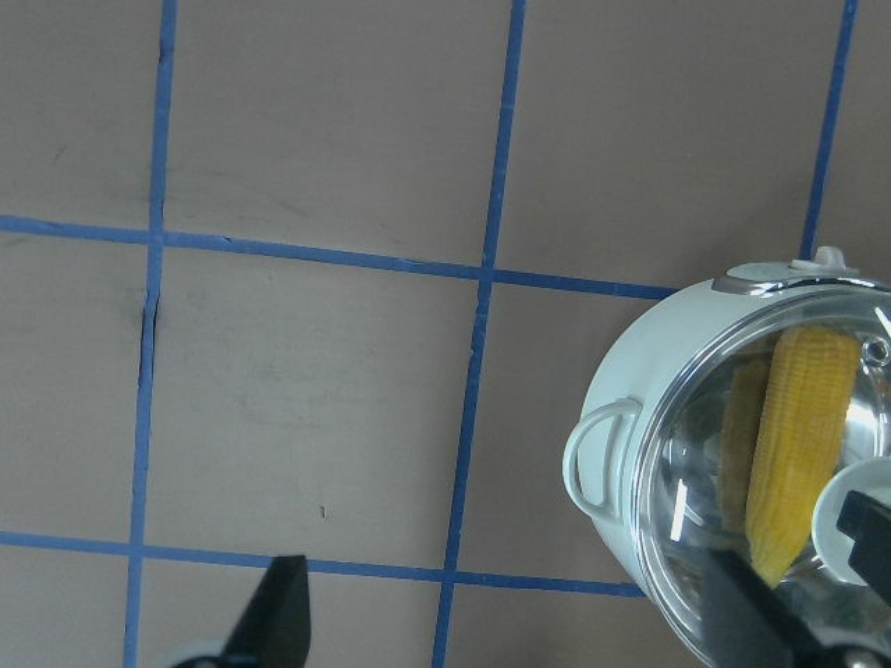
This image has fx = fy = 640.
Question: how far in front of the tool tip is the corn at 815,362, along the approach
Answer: 24.6 centimeters

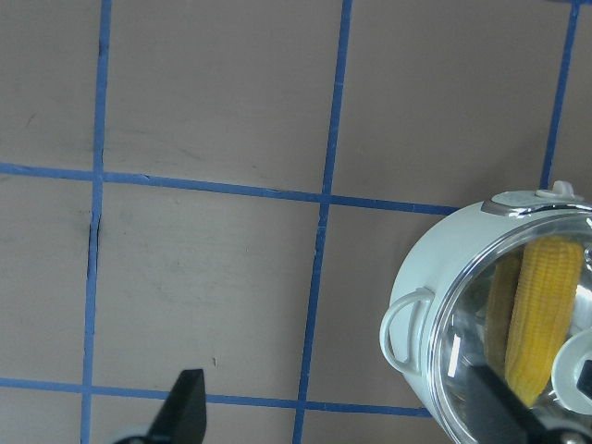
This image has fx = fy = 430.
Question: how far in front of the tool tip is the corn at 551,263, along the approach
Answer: 22.9 centimeters

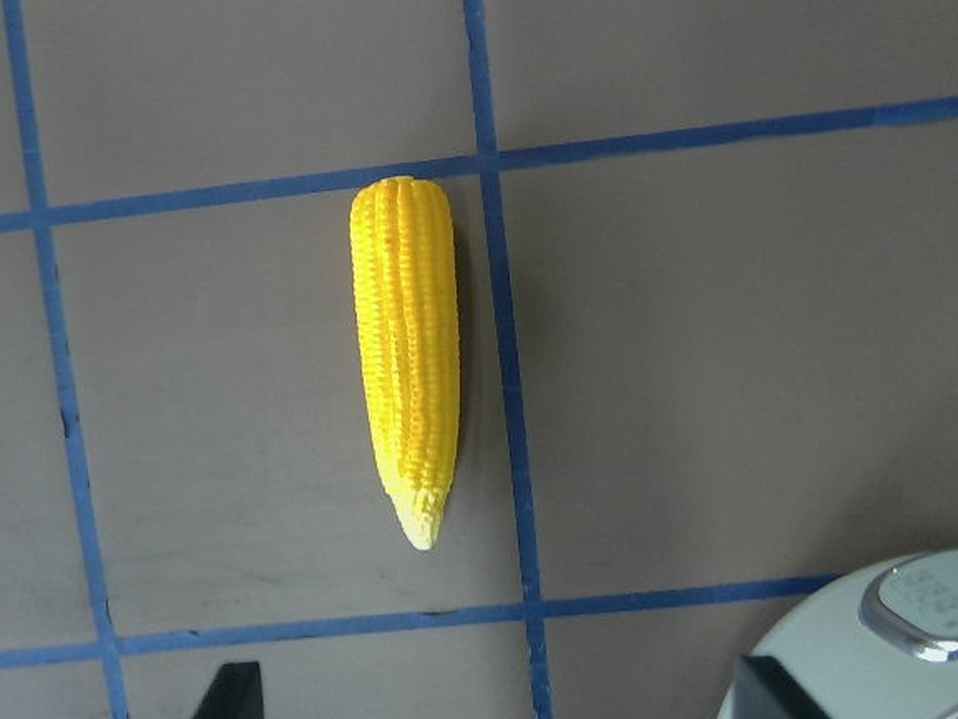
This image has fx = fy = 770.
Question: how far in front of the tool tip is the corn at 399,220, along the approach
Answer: 21.4 centimeters

